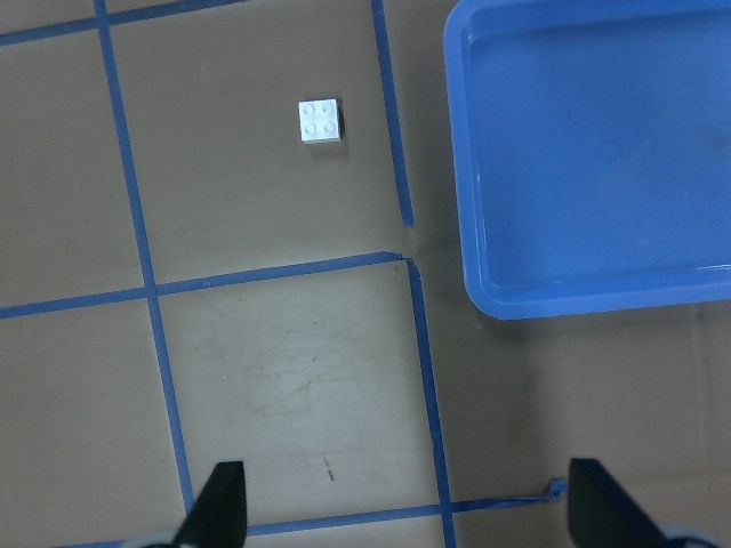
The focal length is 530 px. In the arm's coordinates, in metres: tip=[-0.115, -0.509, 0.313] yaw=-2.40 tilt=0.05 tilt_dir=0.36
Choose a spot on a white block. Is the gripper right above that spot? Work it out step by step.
White block: pixel (318, 117)
Spot straight below the gripper: (399, 309)
Error right in the image ≈ -0.070 m
Error up in the image ≈ 0.170 m
Image right, in the arm's axes = (cos(yaw), sin(yaw)) = (cos(-2.40), sin(-2.40)) = (-0.737, -0.675)
Image up, in the arm's axes = (-sin(yaw), cos(yaw)) = (0.675, -0.737)
Move = error right · image right + error up · image up = -0.070 · (-0.737, -0.675) + 0.170 · (0.675, -0.737) = (0.166, -0.078) m
New position = tip + move = (-0.115, -0.509) + (0.166, -0.078) = (0.051, -0.587) m
Length of the move = √(0.166² + (-0.078)²) = 0.183 m
Lined up (within 0.02 m)? 0.183 ≥ 0.02, so no
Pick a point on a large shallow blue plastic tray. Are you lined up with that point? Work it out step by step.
Large shallow blue plastic tray: pixel (589, 105)
Spot straight below the gripper: (399, 309)
Error right in the image ≈ 0.163 m
Error up in the image ≈ 0.176 m
Image right, in the arm's axes = (cos(yaw), sin(yaw)) = (cos(-2.40), sin(-2.40)) = (-0.737, -0.675)
Image up, in the arm's axes = (-sin(yaw), cos(yaw)) = (0.675, -0.737)
Move = error right · image right + error up · image up = 0.163 · (-0.737, -0.675) + 0.176 · (0.675, -0.737) = (-0.001, -0.240) m
New position = tip + move = (-0.115, -0.509) + (-0.001, -0.240) = (-0.116, -0.749) m
Length of the move = √((-0.001)² + (-0.240)²) = 0.240 m
Lined up (within 0.02 m)? 0.240 ≥ 0.02, so no
